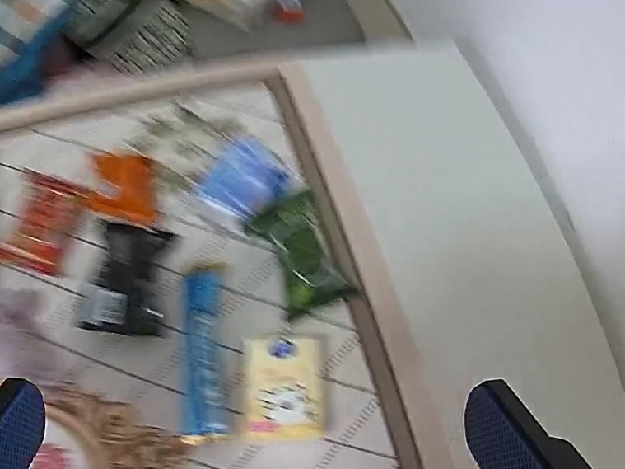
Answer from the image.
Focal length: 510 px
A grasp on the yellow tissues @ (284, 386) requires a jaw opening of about 0.069 meters.
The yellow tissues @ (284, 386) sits 0.412 meters from the camera.
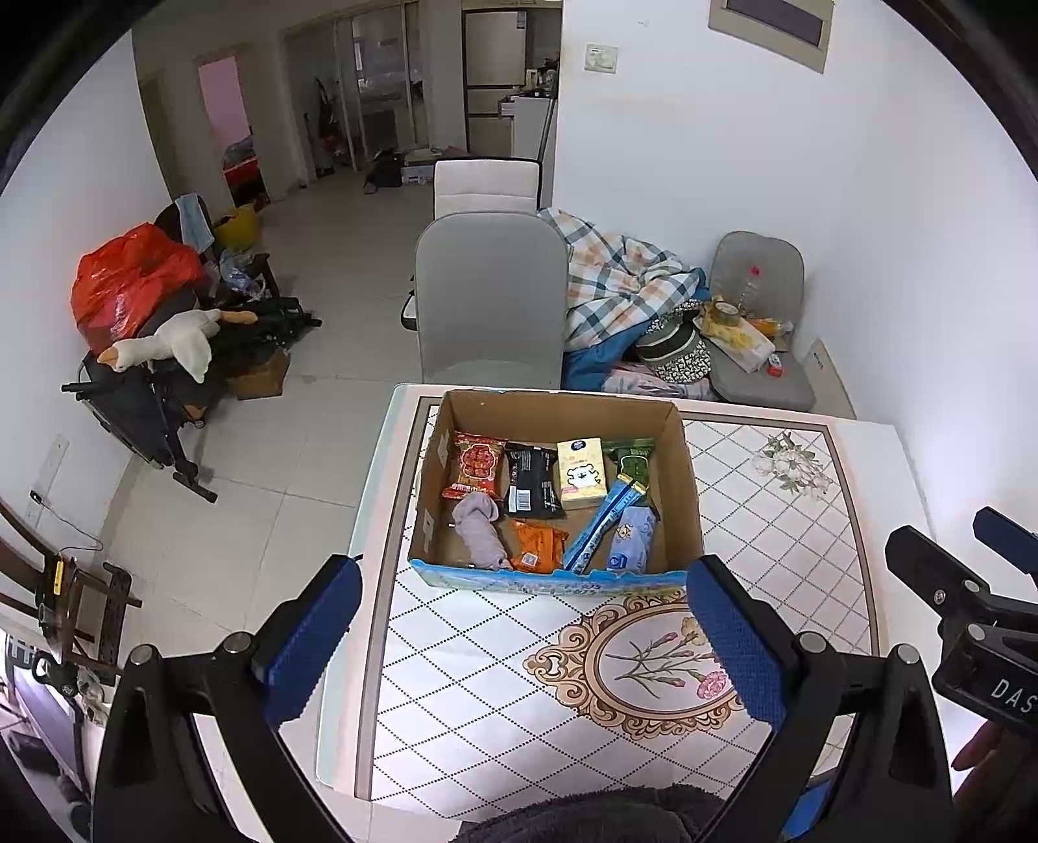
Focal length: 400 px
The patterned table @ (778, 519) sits 0.540 meters from the camera.
